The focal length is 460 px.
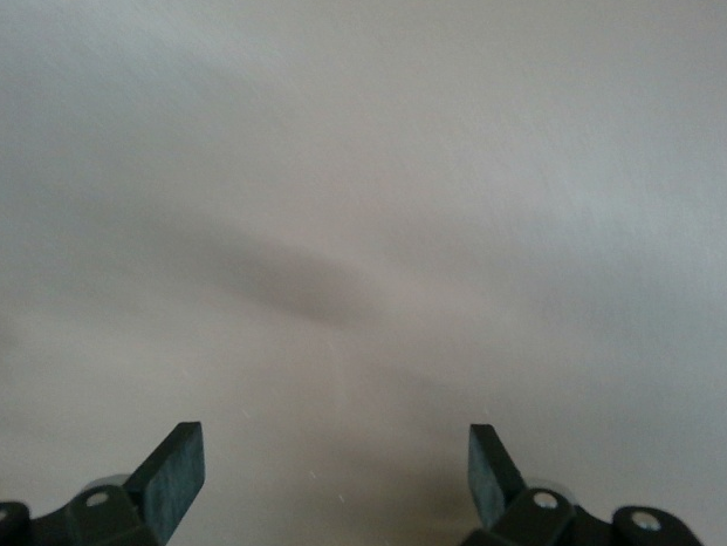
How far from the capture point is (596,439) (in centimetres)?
28.2

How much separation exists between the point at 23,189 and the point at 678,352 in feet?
1.247

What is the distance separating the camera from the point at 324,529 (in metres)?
0.301

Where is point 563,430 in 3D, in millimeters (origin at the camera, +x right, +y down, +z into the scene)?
(125, 99, 281)

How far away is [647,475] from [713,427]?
0.164ft

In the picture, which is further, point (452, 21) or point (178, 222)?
point (178, 222)

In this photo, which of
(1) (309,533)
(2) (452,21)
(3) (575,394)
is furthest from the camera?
(1) (309,533)

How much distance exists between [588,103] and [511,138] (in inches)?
1.64

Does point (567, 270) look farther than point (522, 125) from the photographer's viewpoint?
Yes

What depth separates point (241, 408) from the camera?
276mm

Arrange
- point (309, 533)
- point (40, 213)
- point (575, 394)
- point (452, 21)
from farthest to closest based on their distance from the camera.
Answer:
point (309, 533) → point (575, 394) → point (40, 213) → point (452, 21)

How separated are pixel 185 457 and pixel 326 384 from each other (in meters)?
0.140

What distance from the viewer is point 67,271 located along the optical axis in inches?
9.93

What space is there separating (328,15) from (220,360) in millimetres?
194

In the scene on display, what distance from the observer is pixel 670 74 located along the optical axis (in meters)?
0.226

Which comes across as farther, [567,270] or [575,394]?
[575,394]

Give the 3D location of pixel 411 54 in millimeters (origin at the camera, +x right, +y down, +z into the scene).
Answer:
(24, -107, 223)

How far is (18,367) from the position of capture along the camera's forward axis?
268 millimetres

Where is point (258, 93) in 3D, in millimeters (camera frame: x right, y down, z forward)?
(-53, -90, 228)

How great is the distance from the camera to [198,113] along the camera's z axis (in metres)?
0.231

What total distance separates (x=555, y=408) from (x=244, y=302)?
19.8 cm

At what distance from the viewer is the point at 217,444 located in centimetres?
28.3

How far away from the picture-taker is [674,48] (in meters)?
0.223
